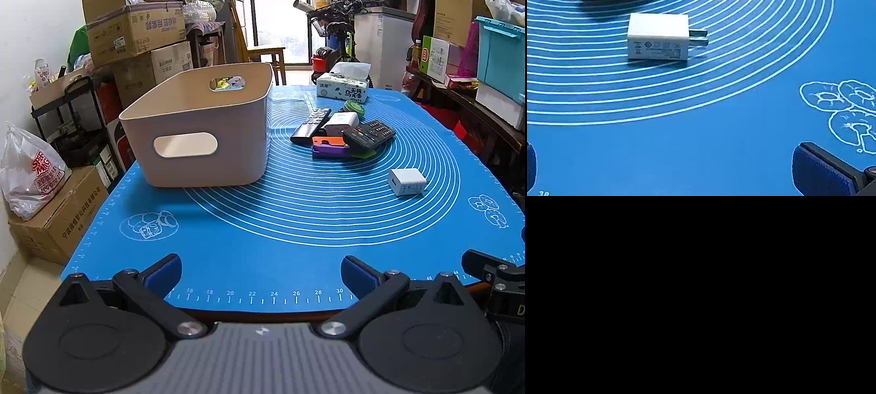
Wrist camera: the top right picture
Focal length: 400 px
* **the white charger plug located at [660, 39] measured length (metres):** 0.062
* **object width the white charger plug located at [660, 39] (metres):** 0.036
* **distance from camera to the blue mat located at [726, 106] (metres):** 0.269
